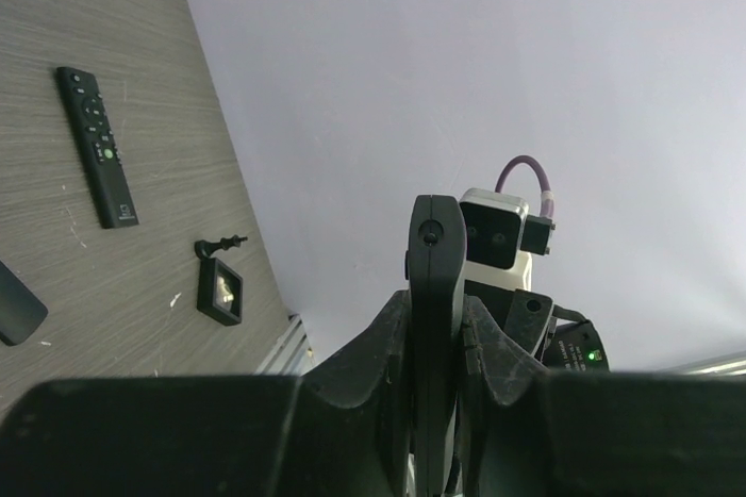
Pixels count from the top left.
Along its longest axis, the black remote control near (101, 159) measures 15.1cm.
